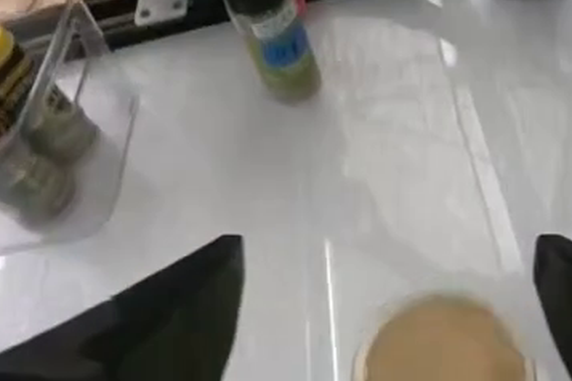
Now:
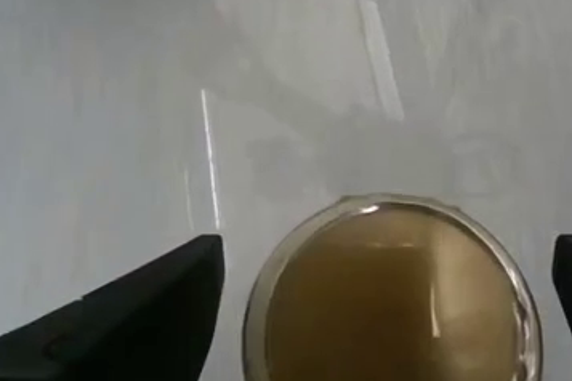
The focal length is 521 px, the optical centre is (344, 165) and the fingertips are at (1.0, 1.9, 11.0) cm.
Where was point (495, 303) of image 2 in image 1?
[501, 359]
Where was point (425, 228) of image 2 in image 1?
[460, 311]
